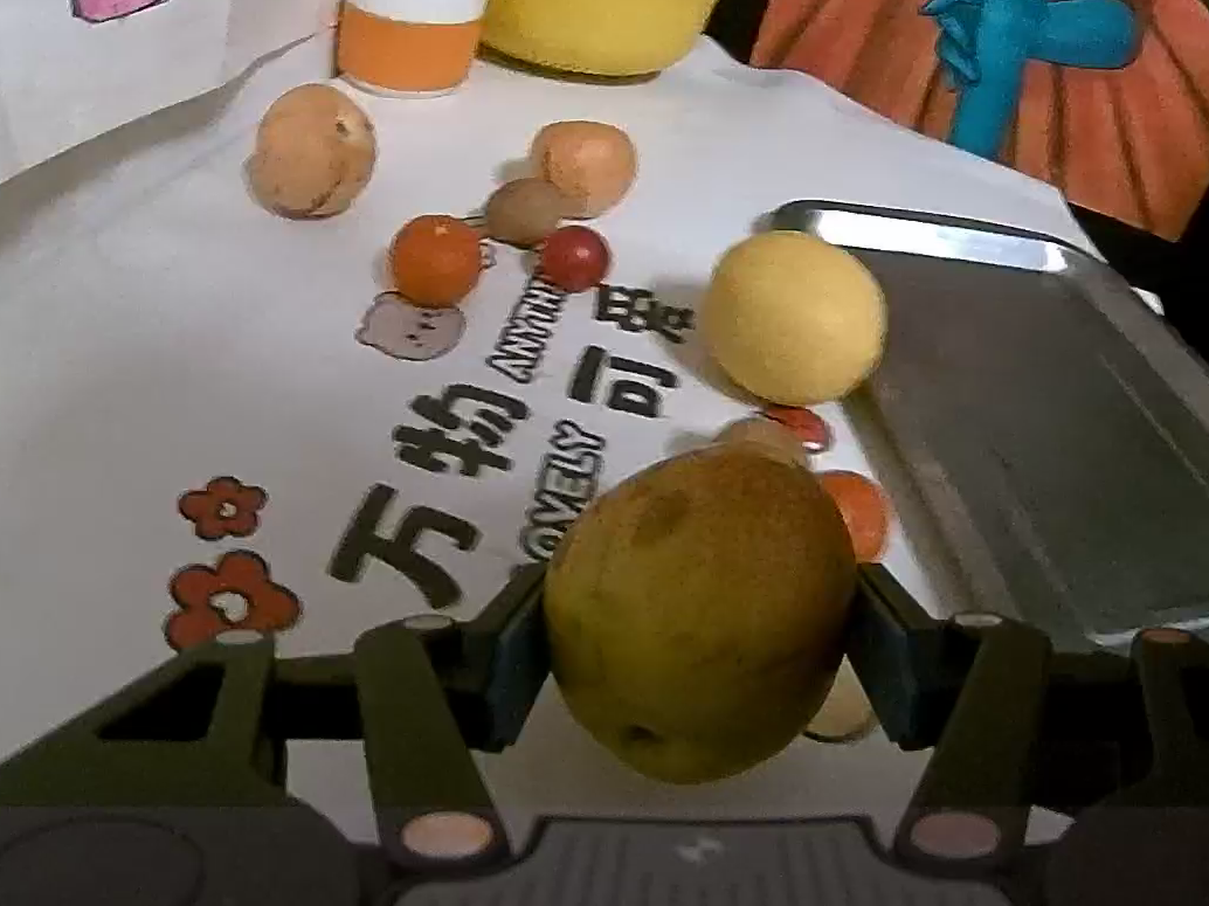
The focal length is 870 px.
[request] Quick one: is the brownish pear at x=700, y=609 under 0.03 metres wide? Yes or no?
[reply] no
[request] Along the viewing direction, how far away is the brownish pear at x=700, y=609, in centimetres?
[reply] around 11.8 centimetres
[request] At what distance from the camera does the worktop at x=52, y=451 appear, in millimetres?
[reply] around 174 millimetres
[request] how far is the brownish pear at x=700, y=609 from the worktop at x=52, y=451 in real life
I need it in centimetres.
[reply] around 17.5 centimetres
